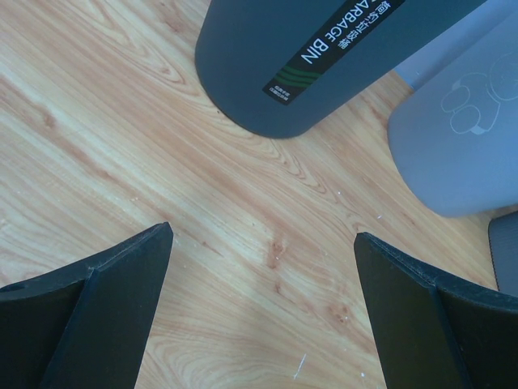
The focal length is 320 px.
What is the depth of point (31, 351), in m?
0.063
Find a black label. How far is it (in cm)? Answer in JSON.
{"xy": [358, 16], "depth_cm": 19.6}
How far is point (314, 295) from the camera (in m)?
0.295
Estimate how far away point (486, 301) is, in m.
0.072
